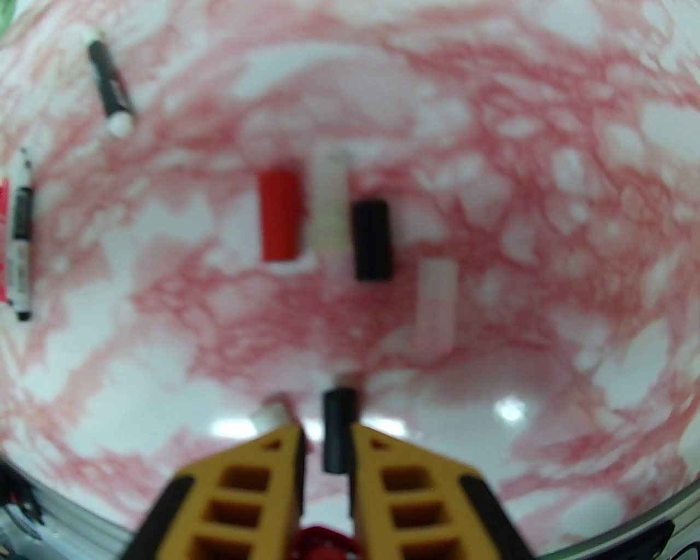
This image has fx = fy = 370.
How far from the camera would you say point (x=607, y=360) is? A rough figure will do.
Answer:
about 0.12 metres
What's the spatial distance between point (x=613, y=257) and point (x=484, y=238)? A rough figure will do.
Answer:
about 0.07 metres
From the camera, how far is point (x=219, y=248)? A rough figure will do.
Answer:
about 0.17 metres
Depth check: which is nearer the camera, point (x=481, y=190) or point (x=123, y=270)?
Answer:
point (x=481, y=190)
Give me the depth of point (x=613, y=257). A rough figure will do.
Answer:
about 0.12 metres
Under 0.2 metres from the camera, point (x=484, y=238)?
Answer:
yes
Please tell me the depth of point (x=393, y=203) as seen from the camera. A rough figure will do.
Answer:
about 0.15 metres
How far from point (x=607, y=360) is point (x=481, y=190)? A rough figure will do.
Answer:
about 0.10 metres
